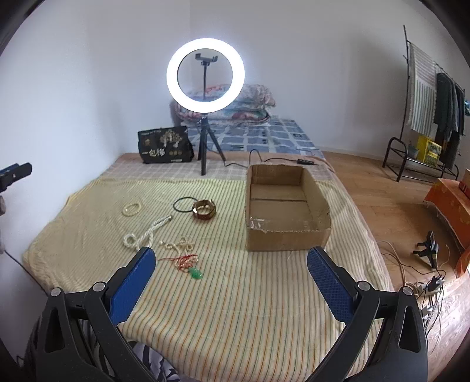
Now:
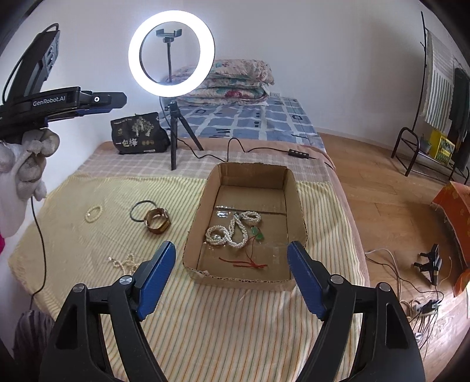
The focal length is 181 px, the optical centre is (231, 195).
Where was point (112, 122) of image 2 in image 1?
[139, 133]
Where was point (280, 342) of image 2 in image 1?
hidden
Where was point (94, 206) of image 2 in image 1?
[130, 203]
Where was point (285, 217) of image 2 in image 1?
[306, 203]
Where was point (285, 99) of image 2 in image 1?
[283, 120]
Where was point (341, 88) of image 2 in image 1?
[333, 107]
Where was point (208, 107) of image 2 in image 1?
[217, 127]
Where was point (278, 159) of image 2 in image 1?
hidden
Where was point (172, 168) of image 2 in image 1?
[203, 173]
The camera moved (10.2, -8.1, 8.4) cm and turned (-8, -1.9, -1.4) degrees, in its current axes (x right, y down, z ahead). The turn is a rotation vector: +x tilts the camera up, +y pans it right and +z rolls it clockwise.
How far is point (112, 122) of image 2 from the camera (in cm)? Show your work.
Same point in image 1: (139, 133)
Lens distortion: too large to triangulate
Depth by eye ~ 54.6 cm
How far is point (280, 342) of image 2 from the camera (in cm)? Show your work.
Same point in image 1: hidden, so can't triangulate
Depth by eye ~ 18.4 cm
